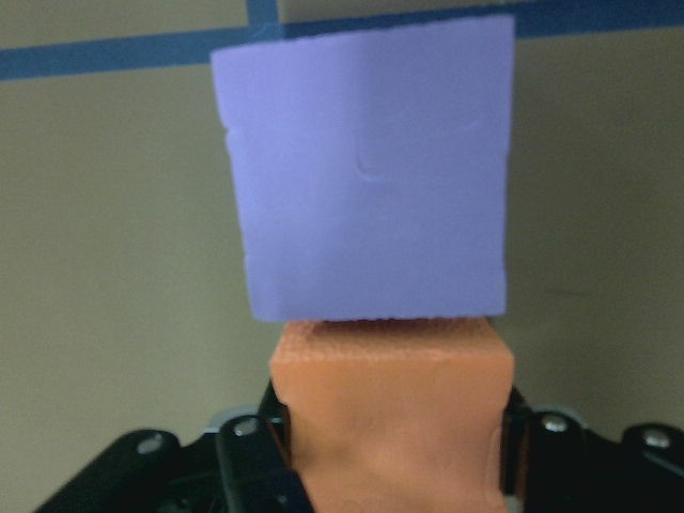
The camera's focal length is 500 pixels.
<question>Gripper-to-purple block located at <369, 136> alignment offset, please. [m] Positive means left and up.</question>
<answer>(0.007, 0.073)</answer>
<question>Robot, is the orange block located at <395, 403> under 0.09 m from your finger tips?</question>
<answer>yes</answer>
